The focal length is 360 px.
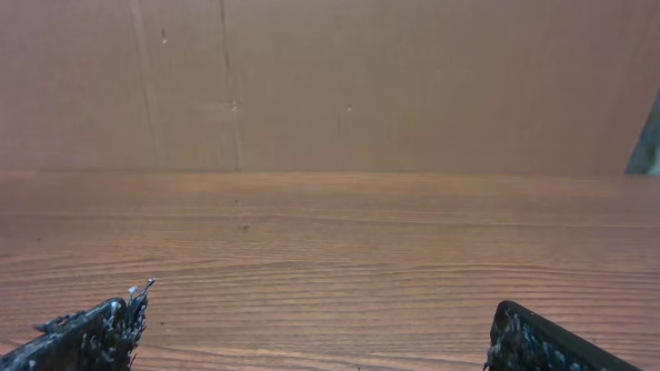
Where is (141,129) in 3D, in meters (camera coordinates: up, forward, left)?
(0.098, 0.614, 0.328)

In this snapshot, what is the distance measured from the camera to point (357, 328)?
0.32 metres

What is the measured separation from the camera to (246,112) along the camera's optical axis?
0.60 m

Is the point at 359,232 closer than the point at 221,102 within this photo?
Yes

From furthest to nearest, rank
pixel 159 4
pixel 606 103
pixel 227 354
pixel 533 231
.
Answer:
pixel 606 103
pixel 159 4
pixel 533 231
pixel 227 354

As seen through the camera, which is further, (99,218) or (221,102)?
(221,102)

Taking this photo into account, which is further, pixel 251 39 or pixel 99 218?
pixel 251 39

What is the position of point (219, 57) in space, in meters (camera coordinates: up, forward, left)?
(0.202, 0.562, 0.175)

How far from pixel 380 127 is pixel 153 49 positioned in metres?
0.38

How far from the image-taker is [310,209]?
51.1 cm

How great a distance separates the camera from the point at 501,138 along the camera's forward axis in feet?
1.98

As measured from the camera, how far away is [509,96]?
0.58 meters

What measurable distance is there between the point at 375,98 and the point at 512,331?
0.53 m

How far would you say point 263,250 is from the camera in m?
0.42

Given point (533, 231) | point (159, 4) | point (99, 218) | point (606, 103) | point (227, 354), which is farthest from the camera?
point (606, 103)

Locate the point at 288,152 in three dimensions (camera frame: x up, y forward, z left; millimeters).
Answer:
(57, 624, 73)

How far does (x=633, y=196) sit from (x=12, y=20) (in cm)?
98.8

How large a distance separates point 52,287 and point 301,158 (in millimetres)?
388

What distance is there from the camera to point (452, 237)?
1.475 feet

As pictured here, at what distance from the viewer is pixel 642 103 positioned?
0.58m

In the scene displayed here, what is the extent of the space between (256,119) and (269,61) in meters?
0.10

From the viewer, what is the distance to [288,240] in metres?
0.44

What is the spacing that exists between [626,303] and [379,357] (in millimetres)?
247
